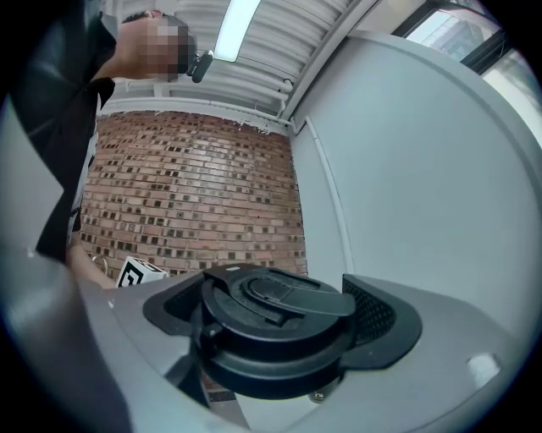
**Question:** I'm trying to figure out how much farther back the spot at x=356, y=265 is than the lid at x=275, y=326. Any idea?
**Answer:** 52.8 cm

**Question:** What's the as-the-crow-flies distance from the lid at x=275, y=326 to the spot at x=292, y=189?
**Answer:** 114.6 cm

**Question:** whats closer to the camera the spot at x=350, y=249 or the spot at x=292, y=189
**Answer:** the spot at x=350, y=249

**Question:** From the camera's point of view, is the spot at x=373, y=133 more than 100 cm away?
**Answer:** no

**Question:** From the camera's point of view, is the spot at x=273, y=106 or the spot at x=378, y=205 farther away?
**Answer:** the spot at x=273, y=106

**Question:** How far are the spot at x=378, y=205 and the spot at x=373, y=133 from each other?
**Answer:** 39.5 cm

